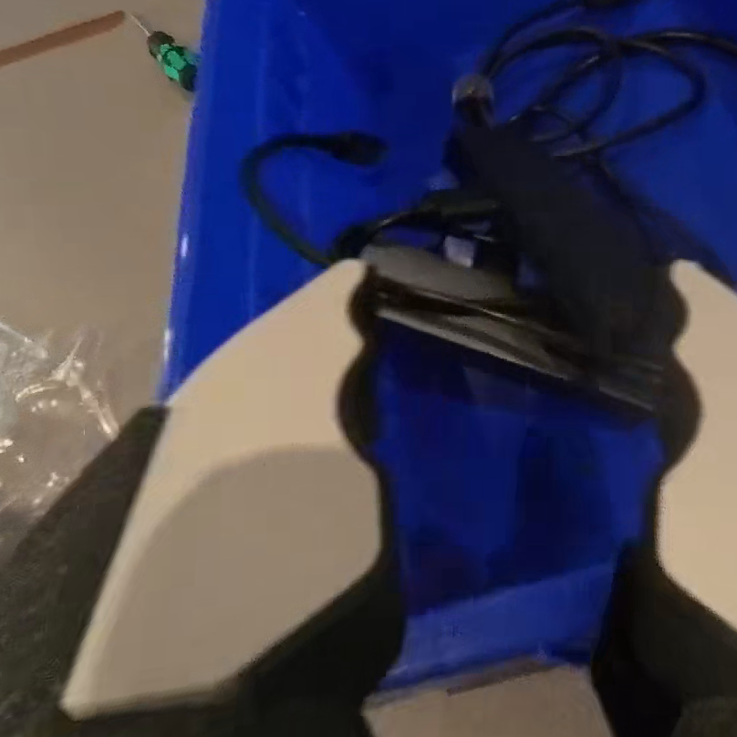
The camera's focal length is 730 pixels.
Q1. quick q: the black usb hub at pixel 572,249 under 10 centimetres from the cam? Format: JSON
A1. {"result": false}

Q2. quick q: the green-handled screwdriver at pixel 168,59 under 60 centimetres from the cam? Format: JSON
A2. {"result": true}

Q3. quick q: the spot at pixel 13,630 under 4 centimetres from the cam? Format: JSON
A3. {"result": false}

Q4. quick q: the spot at pixel 223,571 under 5 centimetres from the cam? Format: JSON
A4. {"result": false}

Q5. quick q: the spot at pixel 507,676 under 40 centimetres from the cam? Format: JSON
A5. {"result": true}

Q6. quick q: the spot at pixel 588,706 under 40 centimetres from the cam? Format: JSON
A6. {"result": true}

